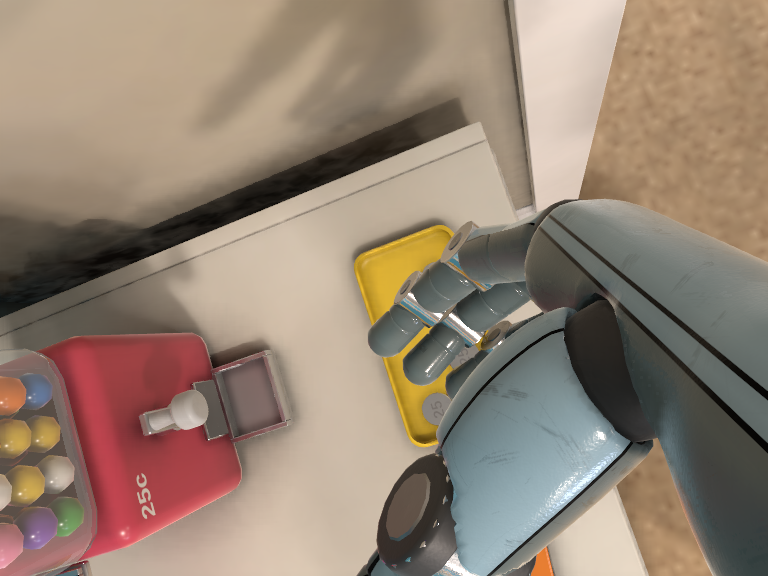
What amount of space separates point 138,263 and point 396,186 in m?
0.231

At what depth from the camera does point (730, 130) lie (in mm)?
1127

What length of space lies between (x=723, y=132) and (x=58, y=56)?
1.130 meters

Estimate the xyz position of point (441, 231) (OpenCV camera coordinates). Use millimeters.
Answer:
(43, -42, 470)

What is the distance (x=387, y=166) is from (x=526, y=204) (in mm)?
626

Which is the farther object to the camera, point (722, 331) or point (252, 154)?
point (252, 154)

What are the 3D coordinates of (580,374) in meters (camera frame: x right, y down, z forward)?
(0.032, 0.014, 0.103)

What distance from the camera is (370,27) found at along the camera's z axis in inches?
14.85

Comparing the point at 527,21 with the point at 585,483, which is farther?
the point at 527,21

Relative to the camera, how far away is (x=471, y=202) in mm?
471

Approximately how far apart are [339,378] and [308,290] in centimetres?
7.3

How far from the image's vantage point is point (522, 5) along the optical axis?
377 millimetres

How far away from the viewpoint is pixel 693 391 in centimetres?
7.6

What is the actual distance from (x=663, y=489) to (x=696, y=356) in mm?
1191

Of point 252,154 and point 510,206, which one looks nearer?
point 510,206

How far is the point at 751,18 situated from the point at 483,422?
1301mm

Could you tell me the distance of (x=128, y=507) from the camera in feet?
1.205

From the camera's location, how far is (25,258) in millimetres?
564

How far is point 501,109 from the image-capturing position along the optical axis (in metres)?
0.584

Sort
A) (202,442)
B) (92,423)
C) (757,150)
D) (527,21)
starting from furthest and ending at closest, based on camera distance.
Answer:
(757,150), (202,442), (527,21), (92,423)

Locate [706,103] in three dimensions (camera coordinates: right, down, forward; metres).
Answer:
(0.578, -0.331, 1.139)

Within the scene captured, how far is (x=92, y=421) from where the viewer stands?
0.371 meters

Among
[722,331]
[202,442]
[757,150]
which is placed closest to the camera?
[722,331]
